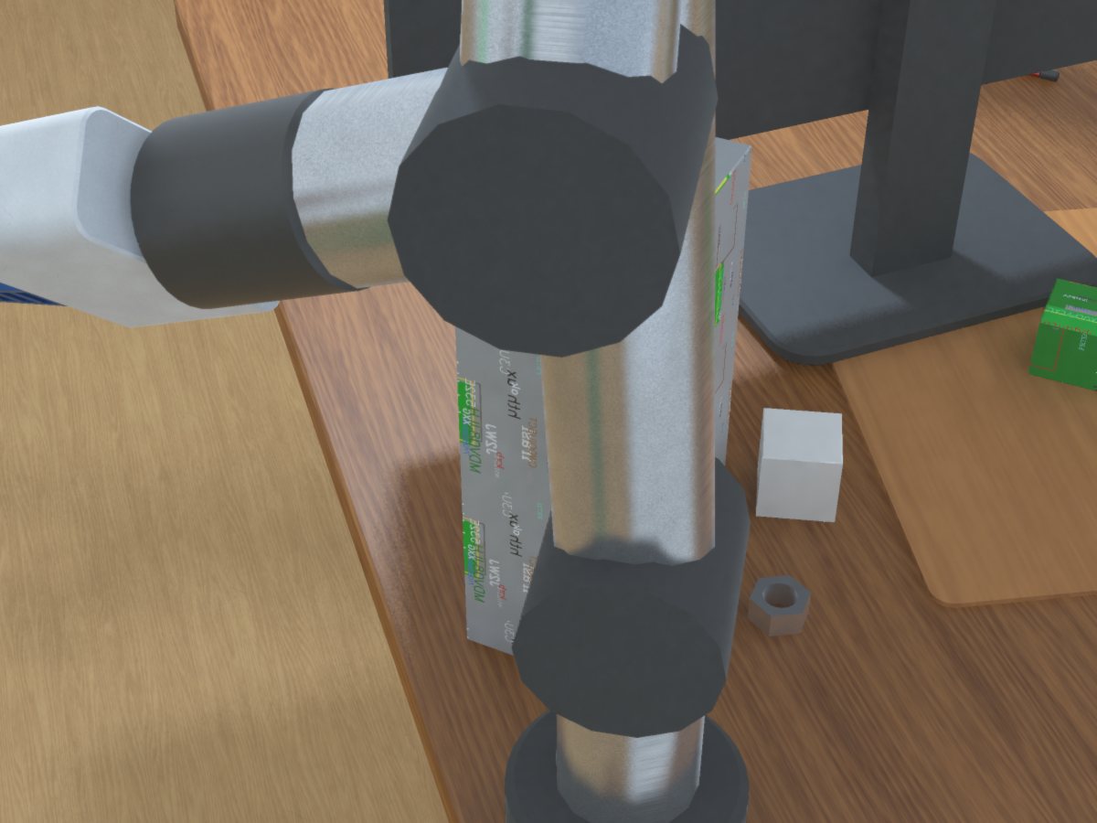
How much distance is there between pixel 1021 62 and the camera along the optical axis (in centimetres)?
101.6

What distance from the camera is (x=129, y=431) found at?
228.7 cm

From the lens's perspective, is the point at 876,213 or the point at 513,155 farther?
the point at 876,213

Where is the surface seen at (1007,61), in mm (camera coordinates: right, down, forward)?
(264, -201, 1011)

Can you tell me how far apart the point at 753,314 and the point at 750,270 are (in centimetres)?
4.4

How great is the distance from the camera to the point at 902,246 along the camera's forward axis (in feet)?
3.373

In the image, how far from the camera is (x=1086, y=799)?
0.750 m

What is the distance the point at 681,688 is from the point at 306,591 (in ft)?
4.862

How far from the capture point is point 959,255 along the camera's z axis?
1051 millimetres

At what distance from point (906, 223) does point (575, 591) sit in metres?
0.494

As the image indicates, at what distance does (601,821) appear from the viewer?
0.693 metres

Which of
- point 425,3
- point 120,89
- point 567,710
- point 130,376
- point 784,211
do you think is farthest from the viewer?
point 120,89

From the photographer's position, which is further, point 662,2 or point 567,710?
point 567,710

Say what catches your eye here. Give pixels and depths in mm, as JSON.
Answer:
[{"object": "cube", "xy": [799, 464], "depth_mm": 865}]

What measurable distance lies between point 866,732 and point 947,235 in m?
0.369

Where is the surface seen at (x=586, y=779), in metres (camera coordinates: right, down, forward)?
(0.015, 0.143, 0.683)

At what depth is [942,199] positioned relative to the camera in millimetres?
1018

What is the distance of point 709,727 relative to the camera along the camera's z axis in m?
0.736
